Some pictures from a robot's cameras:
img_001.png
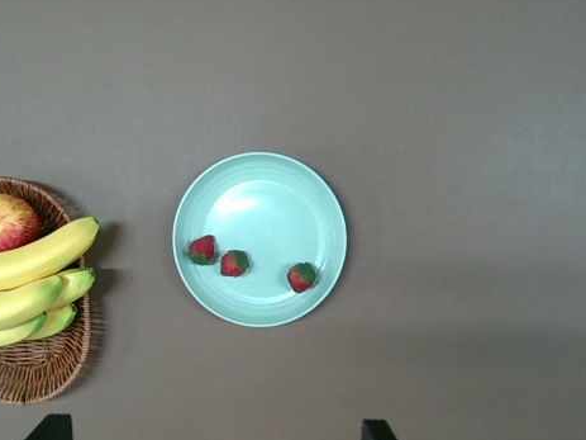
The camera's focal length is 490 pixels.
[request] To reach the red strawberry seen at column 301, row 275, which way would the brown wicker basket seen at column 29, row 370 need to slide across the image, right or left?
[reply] right
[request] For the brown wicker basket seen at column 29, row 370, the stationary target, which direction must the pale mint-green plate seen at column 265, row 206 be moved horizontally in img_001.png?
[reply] left
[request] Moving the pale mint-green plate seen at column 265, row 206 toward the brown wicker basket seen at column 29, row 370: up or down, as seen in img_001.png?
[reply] down
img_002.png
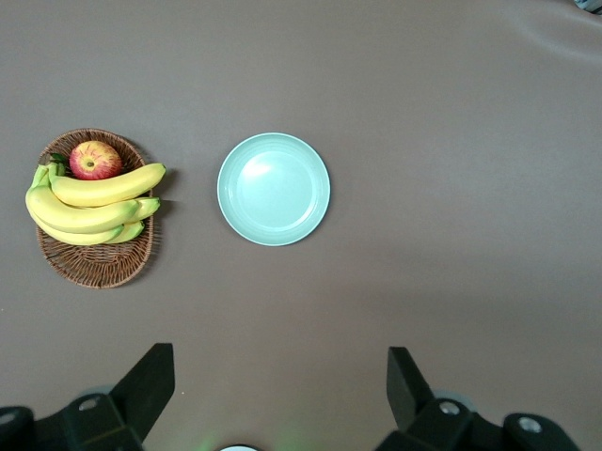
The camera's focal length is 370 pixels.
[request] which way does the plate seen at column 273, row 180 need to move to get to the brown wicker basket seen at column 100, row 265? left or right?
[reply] left
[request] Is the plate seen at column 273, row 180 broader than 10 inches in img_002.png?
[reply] no
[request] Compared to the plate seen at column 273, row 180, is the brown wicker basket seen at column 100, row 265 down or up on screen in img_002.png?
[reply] down
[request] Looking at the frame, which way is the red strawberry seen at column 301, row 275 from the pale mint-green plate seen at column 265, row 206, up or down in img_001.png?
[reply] down
